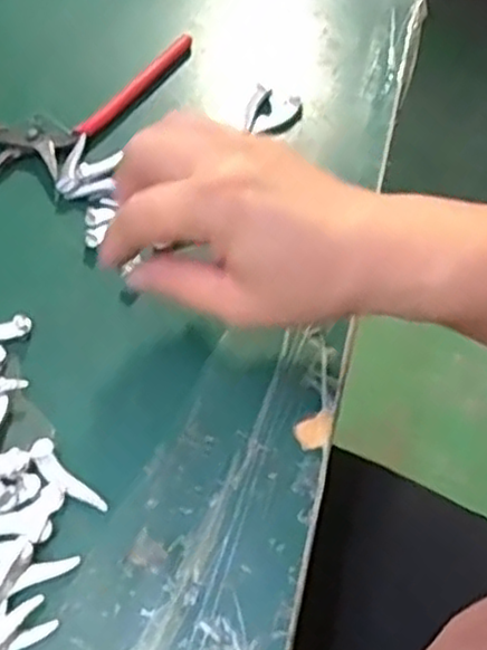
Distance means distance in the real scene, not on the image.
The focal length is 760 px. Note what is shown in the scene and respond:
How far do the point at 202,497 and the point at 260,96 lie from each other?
0.785 ft

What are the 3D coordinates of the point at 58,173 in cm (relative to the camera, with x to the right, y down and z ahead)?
(-9.6, -7.9, 39.6)

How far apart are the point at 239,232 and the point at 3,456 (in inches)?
5.20

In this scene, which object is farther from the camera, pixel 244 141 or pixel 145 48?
pixel 145 48

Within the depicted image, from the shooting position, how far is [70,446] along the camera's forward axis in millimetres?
316

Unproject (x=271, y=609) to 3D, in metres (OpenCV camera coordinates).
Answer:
(0.011, 0.106, 0.283)

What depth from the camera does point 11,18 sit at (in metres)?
0.475

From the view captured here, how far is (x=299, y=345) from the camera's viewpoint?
34.6 cm

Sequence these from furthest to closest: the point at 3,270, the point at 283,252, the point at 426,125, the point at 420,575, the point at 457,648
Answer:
1. the point at 426,125
2. the point at 420,575
3. the point at 3,270
4. the point at 283,252
5. the point at 457,648

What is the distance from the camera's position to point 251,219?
27.4 centimetres

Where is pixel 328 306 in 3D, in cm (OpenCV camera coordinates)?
(3.3, -0.7, 28.7)

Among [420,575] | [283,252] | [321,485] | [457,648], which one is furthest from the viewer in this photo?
[420,575]

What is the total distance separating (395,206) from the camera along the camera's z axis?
0.994 feet

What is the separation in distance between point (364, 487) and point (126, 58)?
304 millimetres

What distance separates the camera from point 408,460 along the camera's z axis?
108.3 cm

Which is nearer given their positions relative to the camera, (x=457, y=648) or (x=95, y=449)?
(x=457, y=648)

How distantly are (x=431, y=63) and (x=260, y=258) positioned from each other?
1.419m

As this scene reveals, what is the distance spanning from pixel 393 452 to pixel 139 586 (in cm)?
83.7

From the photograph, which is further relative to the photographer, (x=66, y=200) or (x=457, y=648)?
(x=66, y=200)

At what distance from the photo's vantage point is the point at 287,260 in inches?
11.00

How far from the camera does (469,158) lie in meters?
1.547

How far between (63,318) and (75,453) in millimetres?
68

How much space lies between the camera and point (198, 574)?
0.290m
